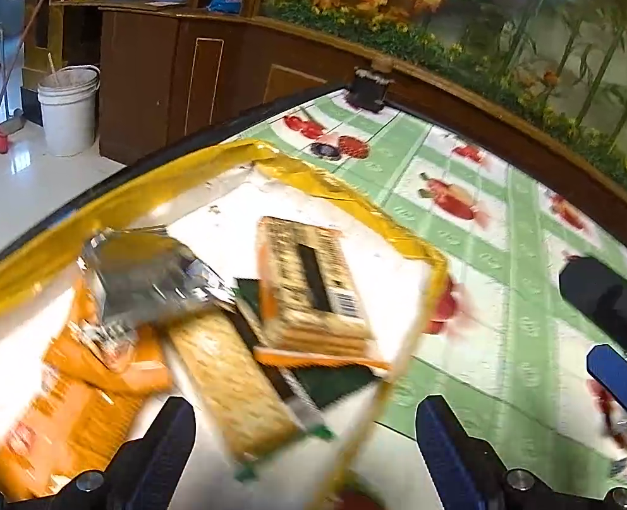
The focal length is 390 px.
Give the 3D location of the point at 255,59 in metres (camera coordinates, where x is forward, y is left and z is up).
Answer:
(1.305, 0.206, 0.729)

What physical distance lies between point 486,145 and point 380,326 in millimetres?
1153

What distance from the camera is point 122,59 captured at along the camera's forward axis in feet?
4.264

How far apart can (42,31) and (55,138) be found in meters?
0.642

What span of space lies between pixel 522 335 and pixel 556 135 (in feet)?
3.756

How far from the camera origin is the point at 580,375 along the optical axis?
276mm

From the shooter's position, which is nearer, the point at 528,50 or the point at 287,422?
the point at 287,422

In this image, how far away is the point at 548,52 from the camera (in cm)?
100.6

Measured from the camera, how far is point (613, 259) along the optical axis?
0.498 meters

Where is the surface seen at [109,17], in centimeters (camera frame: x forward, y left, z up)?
(120.1, 79.8, 98.6)

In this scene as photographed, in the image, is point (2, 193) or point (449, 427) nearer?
point (449, 427)

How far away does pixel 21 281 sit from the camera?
6.53 inches

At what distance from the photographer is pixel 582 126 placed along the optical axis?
3.522 feet

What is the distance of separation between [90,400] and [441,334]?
22.9cm

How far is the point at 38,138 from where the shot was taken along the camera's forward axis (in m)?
1.647

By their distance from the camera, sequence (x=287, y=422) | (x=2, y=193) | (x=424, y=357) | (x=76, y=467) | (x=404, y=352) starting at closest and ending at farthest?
(x=76, y=467)
(x=287, y=422)
(x=404, y=352)
(x=424, y=357)
(x=2, y=193)

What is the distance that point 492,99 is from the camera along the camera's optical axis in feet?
3.756

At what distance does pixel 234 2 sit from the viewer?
1203 millimetres

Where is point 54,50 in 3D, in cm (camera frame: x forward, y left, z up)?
(145.0, 127.7, 107.8)

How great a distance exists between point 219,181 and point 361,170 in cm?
18.2

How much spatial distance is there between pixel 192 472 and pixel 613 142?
5.049ft

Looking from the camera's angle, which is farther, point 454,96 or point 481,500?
point 454,96

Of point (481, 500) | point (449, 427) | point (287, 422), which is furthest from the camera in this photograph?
point (287, 422)
